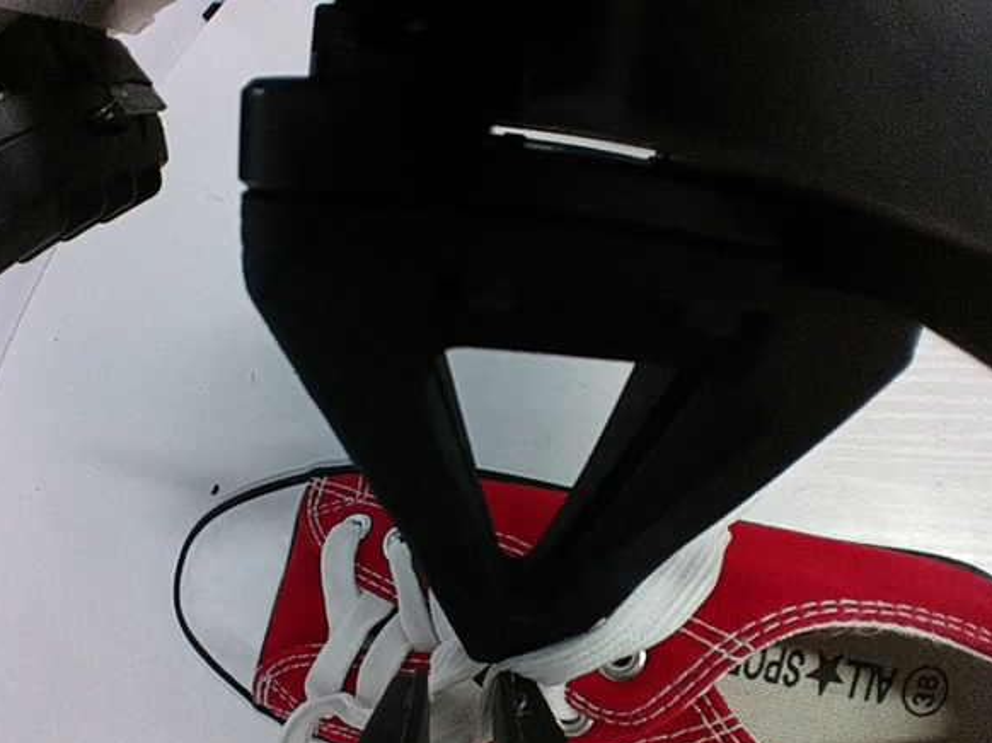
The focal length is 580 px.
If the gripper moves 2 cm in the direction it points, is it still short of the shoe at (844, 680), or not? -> No.
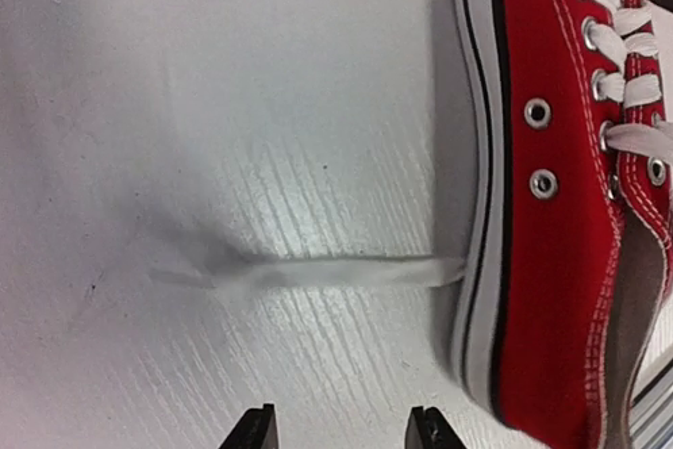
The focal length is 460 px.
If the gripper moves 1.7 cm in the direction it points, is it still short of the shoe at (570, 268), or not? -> Yes.
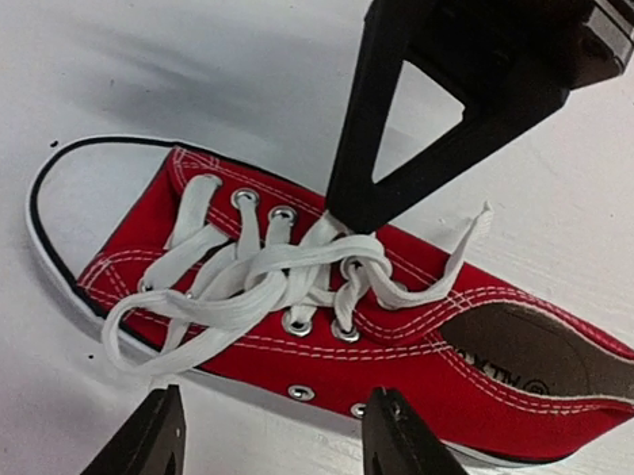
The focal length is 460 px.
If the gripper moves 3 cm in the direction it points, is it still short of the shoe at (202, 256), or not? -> Yes.
